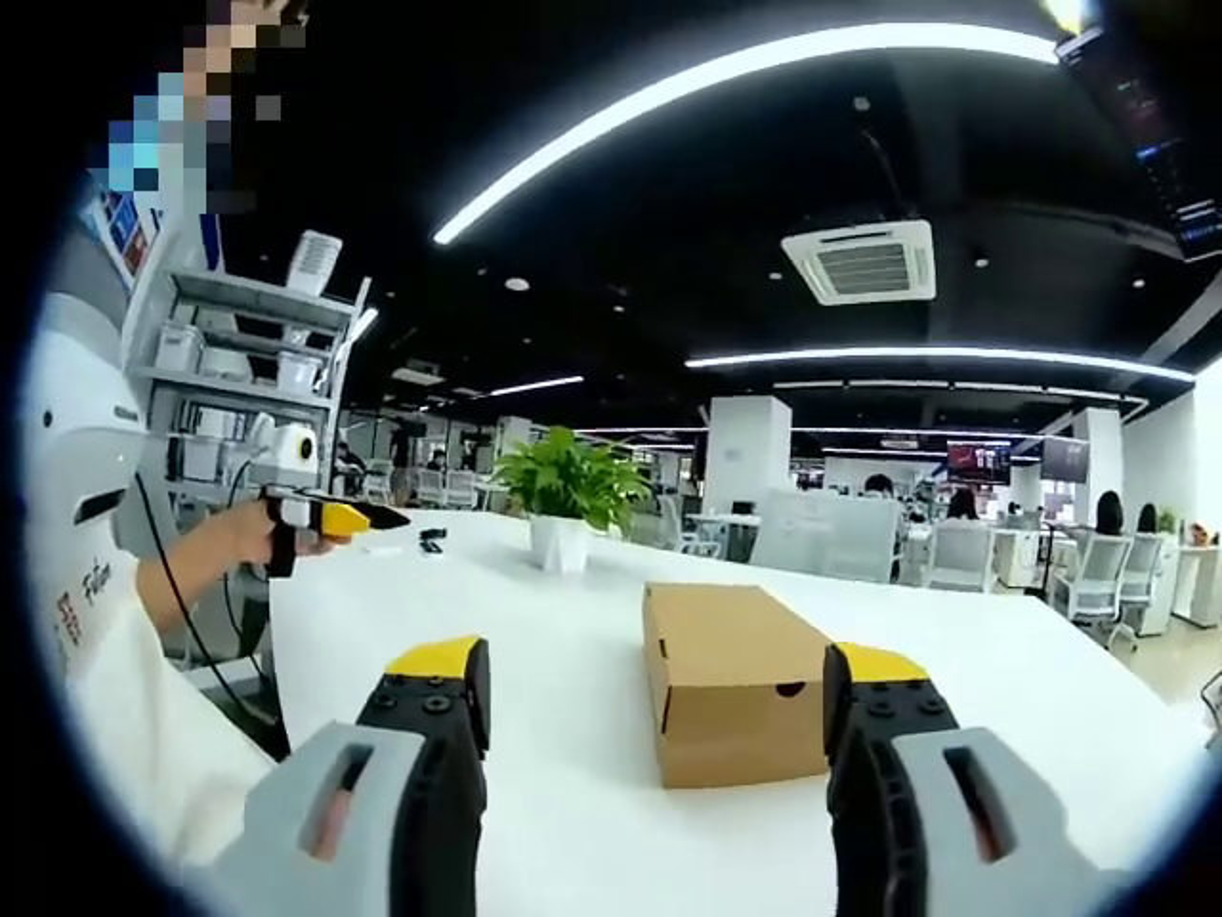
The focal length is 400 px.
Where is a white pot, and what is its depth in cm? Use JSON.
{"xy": [558, 539], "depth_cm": 88.5}
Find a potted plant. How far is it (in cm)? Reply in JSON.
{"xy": [569, 486], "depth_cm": 85.9}
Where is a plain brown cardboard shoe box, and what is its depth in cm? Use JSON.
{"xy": [732, 658], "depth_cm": 26.7}
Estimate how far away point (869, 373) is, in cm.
432.2
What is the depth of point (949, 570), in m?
1.94
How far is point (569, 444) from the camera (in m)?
0.89
